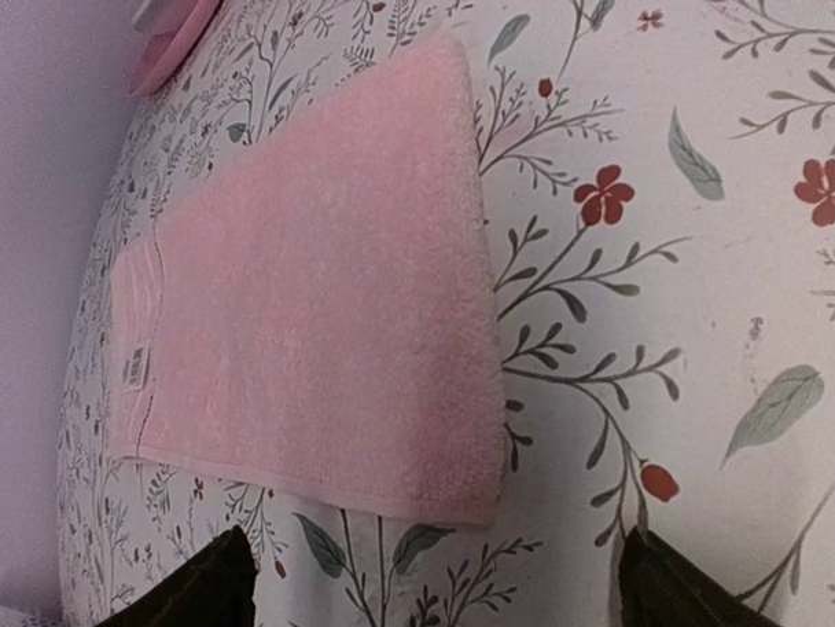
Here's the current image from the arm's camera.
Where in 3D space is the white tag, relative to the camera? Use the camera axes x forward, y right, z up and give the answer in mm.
(290, -213, -25)

